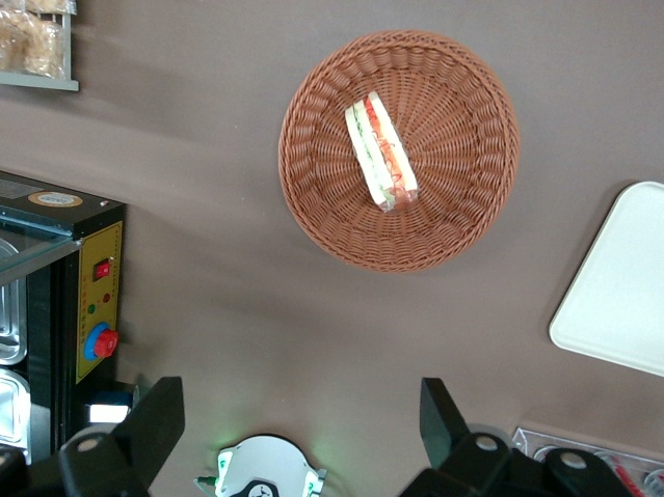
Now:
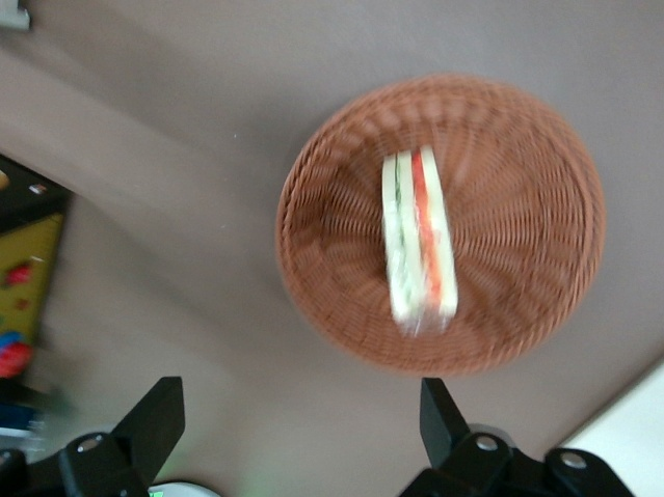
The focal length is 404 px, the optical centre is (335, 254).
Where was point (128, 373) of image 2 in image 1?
[195, 345]
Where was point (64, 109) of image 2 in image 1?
[111, 141]
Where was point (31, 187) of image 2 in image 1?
[99, 202]
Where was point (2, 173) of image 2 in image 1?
[76, 197]
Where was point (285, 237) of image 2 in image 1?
[288, 183]
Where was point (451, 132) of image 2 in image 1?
[387, 76]
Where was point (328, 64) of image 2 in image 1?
[289, 55]
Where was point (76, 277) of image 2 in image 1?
[140, 273]
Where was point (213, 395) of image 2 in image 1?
[266, 346]
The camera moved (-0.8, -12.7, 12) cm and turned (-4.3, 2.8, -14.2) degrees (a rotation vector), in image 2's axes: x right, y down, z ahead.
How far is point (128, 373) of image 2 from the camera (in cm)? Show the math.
In image 1: (195, 345)
Lens distortion: small
With the camera's turn undone = (195, 345) rotated by (4.3, -2.8, 14.2) degrees = (160, 276)
Parallax in y = 276 - 373 = -97 px
Pixels from centre = 276 - 254 = 22 px
Depth = (focal length · move down - pixels from centre · move ahead) / parallax = (404 · (-12.7) - 22 · 12) / (-97) = (-5130.8 - 264) / (-97) = -5394.8 / (-97) = 55.6 cm
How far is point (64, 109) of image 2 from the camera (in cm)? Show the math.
In image 1: (111, 141)
Lens distortion: small
With the camera's turn undone = (111, 141) rotated by (4.3, -2.8, 14.2) degrees = (118, 46)
Parallax in y = 46 - 109 = -63 px
Pixels from centre = 46 - 254 = -208 px
Depth = (focal length · move down - pixels from centre · move ahead) / parallax = (404 · (-12.7) - (-208) · 12) / (-63) = (-5130.8 - (-2496)) / (-63) = -2634.8 / (-63) = 41.8 cm
